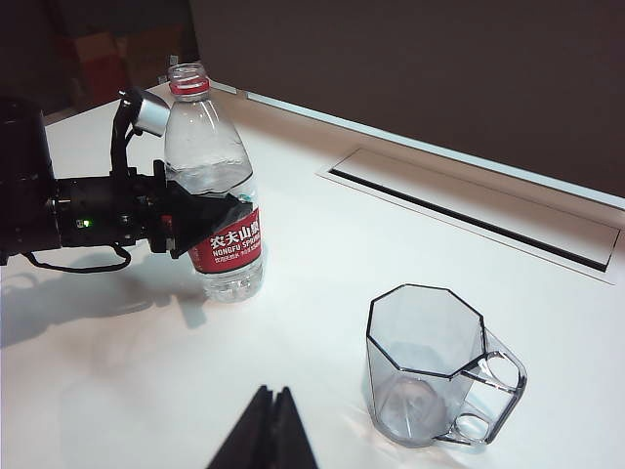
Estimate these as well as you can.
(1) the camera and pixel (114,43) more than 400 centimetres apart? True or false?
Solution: false
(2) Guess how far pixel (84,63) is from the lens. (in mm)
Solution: roughly 2549 millimetres
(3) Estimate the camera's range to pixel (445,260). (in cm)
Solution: roughly 50.3 centimetres
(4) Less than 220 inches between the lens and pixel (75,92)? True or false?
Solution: true
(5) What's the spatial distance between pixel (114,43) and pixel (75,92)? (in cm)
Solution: roughly 36.5 centimetres
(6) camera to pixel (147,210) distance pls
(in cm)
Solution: roughly 35.4 centimetres
